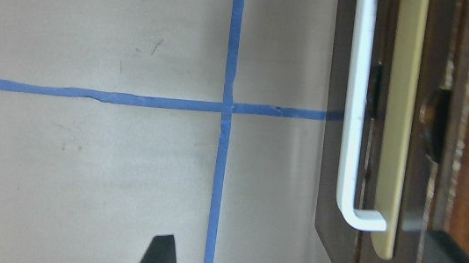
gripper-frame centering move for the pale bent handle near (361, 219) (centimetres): right 5 / down 3
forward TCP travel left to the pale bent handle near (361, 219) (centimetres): 10
